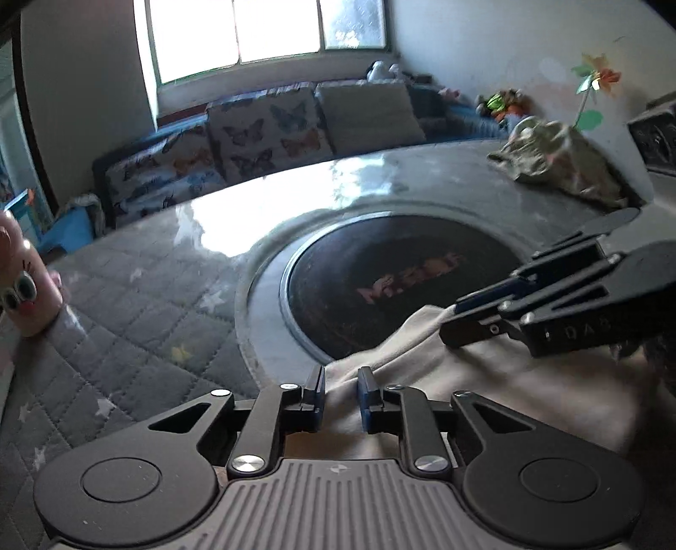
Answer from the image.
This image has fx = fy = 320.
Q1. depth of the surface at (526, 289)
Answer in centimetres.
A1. 15.9 centimetres

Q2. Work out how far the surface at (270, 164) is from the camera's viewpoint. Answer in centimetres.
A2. 152.7 centimetres

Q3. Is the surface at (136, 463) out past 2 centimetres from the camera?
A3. Yes

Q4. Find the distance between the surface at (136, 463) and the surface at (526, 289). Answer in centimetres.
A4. 19.1 centimetres

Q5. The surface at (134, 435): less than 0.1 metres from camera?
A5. Yes

